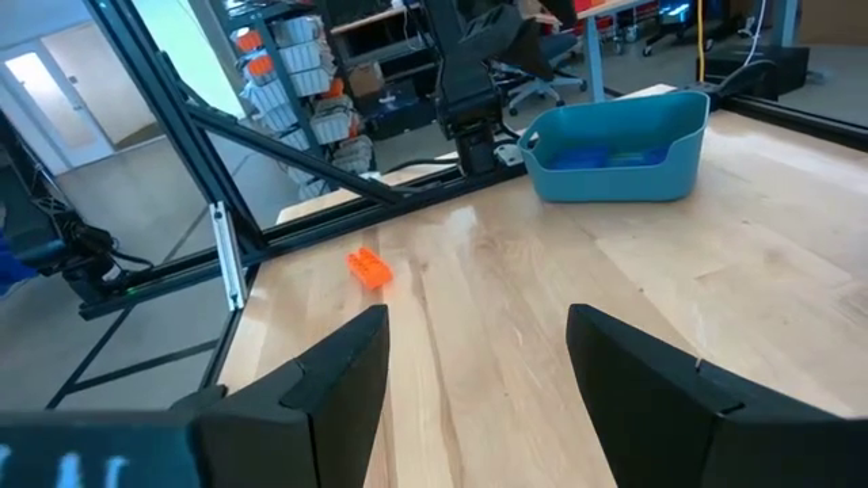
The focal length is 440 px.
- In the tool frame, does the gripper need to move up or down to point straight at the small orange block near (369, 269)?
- Down.
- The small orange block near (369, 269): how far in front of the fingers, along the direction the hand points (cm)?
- Approx. 37.0 centimeters.
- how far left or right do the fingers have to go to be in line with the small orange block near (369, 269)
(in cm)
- Left by 8.9 centimeters.
